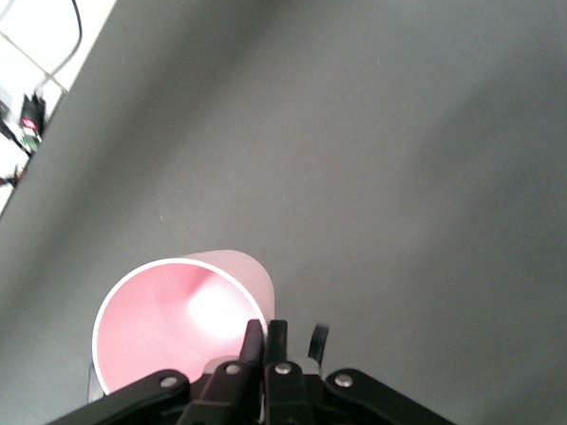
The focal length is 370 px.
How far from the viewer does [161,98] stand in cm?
54.4

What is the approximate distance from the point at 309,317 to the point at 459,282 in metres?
0.228

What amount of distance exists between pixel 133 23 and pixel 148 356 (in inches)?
19.78

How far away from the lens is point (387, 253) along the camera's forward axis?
0.529 m

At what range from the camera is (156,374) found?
0.114 m

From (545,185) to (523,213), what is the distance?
0.043 meters

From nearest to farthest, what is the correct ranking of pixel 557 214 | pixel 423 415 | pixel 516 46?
pixel 423 415 < pixel 516 46 < pixel 557 214

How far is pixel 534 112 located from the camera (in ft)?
1.458

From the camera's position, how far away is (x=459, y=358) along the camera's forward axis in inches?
21.42

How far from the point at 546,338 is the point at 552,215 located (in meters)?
0.179

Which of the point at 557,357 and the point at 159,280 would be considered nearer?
the point at 159,280

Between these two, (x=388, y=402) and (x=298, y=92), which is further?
(x=298, y=92)

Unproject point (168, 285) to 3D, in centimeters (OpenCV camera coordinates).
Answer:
(-7.0, 4.4, 22.2)

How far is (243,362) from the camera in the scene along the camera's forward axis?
0.407 ft

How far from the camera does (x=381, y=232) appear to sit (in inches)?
20.59

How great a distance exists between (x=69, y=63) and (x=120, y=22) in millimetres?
112

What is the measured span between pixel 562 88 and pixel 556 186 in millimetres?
118

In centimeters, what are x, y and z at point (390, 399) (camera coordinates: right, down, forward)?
(3.0, 5.2, 10.1)

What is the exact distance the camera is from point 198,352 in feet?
0.729

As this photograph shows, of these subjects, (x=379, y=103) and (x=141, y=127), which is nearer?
(x=379, y=103)

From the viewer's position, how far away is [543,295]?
49.6 cm

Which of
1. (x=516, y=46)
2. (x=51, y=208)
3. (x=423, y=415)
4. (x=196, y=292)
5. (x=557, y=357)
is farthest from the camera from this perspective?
(x=51, y=208)

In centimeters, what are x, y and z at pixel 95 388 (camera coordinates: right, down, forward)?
(-37.4, 35.1, 72.0)
